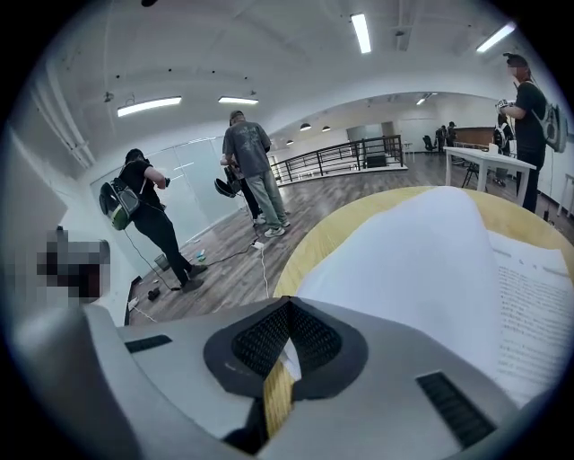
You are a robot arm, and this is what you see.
- point column 317, row 113 camera range: 325 cm
- farther object (point column 329, row 221 | point column 247, row 300): Point column 247, row 300
- estimated depth of point column 175, row 225: 264 cm
- point column 196, row 129 / point column 175, row 225 distance: 252 cm
- depth at point column 196, row 129: 262 cm
- point column 287, row 126 z-depth: 385 cm
- point column 343, row 179 distance from lens: 352 cm
- distance between point column 329, row 221 and point column 343, row 179: 381 cm
